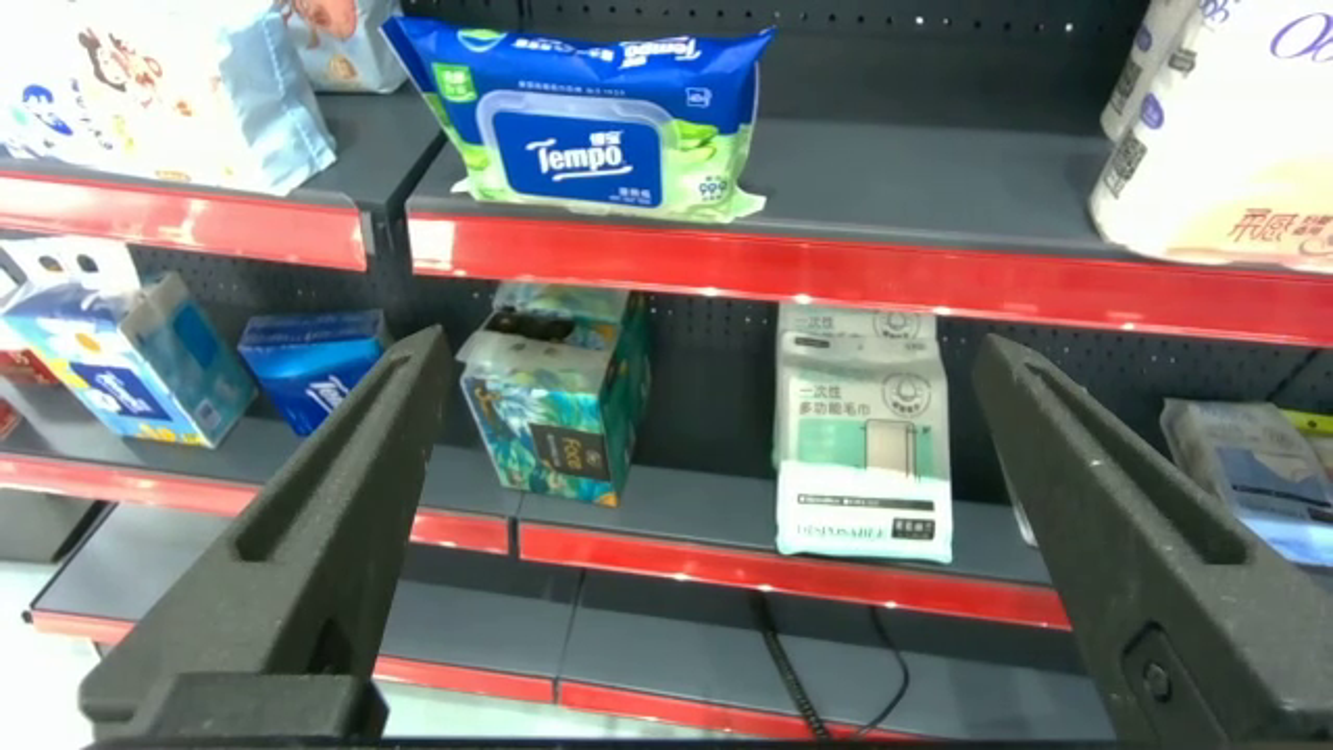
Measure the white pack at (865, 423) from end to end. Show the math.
True size ~ 22.0 cm
Edges: (863, 556), (867, 339)
Size in the image = sqrt((867 - 863)**2 + (556 - 339)**2) = 217 px
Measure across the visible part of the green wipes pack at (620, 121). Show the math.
True size ~ 17.4 cm
Edges: (437, 115), (753, 126)
Size in the image = sqrt((753 - 437)**2 + (126 - 115)**2) = 316 px
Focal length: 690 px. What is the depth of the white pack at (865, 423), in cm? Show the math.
Depth = focal length * true size / size in the image = 690 * 22.0 / 217 = 70.0 cm
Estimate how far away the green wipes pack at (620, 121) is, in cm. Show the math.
Depth = focal length * true size / size in the image = 690 * 17.4 / 316 = 38.0 cm
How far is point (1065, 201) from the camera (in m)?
0.421
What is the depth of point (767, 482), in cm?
73.1
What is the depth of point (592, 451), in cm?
63.7
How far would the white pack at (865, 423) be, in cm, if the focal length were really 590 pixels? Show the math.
Depth = focal length * true size / size in the image = 590 * 22.0 / 217 = 59.8 cm
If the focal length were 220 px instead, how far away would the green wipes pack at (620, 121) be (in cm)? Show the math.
Depth = focal length * true size / size in the image = 220 * 17.4 / 316 = 12.1 cm
